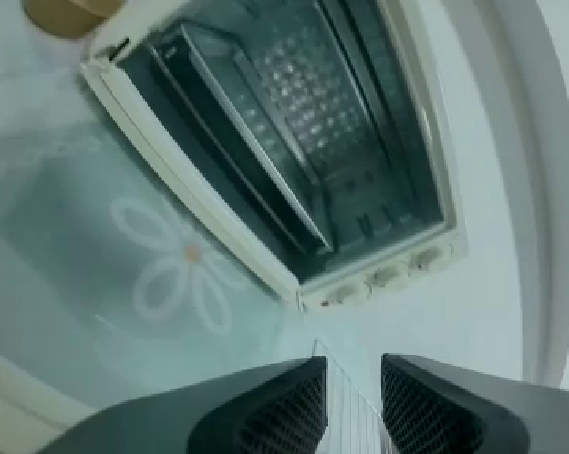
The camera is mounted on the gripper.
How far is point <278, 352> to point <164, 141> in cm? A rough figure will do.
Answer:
25 centimeters.
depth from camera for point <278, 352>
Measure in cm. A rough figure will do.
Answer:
27 centimeters.
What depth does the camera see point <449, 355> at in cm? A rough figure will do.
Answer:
75 centimeters.
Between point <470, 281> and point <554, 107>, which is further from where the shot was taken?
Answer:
Point <470, 281>.
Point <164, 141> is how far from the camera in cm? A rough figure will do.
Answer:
21 centimeters.
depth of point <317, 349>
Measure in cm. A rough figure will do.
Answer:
35 centimeters.
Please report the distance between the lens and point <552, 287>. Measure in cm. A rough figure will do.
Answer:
54 centimeters.
